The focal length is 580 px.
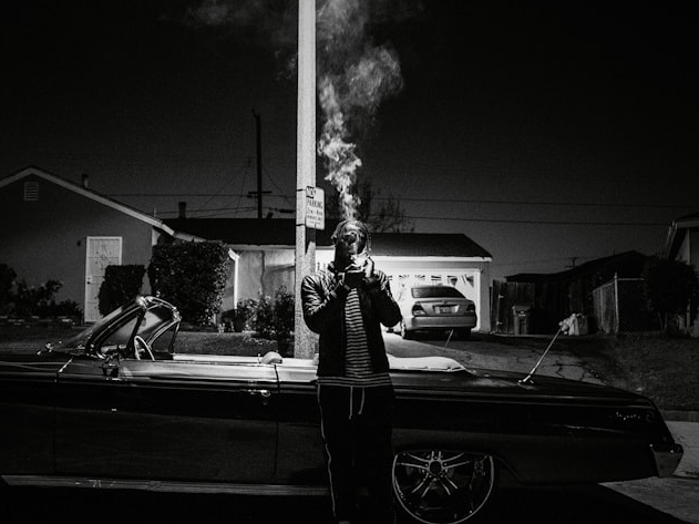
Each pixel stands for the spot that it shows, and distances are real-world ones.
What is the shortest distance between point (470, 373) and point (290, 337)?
688cm

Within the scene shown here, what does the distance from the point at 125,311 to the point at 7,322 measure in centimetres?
1249

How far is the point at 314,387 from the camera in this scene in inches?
131

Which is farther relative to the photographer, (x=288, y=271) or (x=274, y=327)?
(x=288, y=271)

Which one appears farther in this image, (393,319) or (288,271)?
(288,271)

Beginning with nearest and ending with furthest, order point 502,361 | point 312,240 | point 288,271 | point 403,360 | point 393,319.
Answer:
1. point 393,319
2. point 403,360
3. point 312,240
4. point 502,361
5. point 288,271

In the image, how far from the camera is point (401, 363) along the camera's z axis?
148 inches

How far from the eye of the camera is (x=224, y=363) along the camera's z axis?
11.6ft

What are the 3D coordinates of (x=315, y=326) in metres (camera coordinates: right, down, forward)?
(-0.20, 0.36, 3.18)

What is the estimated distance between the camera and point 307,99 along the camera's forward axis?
20.1ft

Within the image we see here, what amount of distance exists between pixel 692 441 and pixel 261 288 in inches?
624

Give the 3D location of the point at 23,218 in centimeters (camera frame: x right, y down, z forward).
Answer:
(-988, -132, 1667)

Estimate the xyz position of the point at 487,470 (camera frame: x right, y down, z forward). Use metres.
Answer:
(0.81, 1.24, 3.49)

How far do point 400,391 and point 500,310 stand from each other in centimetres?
2415

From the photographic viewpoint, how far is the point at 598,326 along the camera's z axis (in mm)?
21565

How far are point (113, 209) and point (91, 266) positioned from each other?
1864 millimetres

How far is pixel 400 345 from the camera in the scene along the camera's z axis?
482 centimetres

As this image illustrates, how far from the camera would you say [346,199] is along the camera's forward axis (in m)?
7.38

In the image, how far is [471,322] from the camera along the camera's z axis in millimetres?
14307

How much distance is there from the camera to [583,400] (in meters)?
3.48

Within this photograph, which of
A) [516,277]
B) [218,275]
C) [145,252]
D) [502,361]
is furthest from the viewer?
[516,277]

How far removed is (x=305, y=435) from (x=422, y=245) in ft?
65.7

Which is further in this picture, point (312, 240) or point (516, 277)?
point (516, 277)
